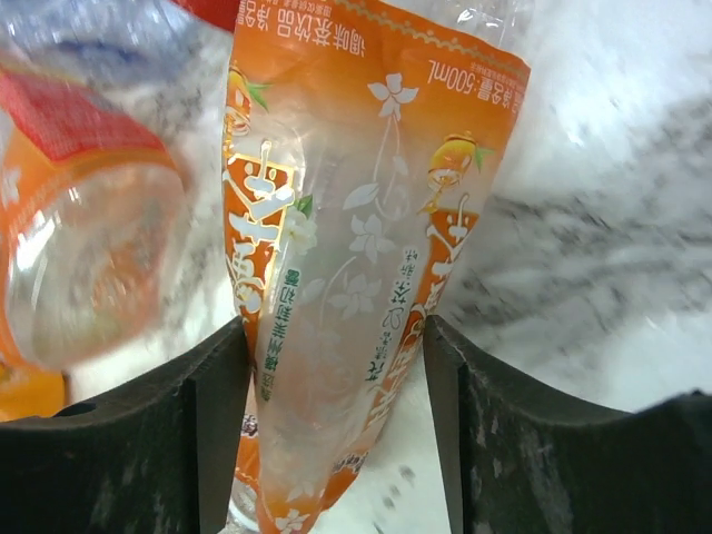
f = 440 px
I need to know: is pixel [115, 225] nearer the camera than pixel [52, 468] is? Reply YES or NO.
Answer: NO
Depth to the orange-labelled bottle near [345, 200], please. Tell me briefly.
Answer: It's 11.0 centimetres away.
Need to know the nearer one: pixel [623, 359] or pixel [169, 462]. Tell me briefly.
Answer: pixel [169, 462]
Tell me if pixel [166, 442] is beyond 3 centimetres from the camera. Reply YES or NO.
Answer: YES
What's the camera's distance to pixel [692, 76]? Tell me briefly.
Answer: That's 12.3 centimetres.
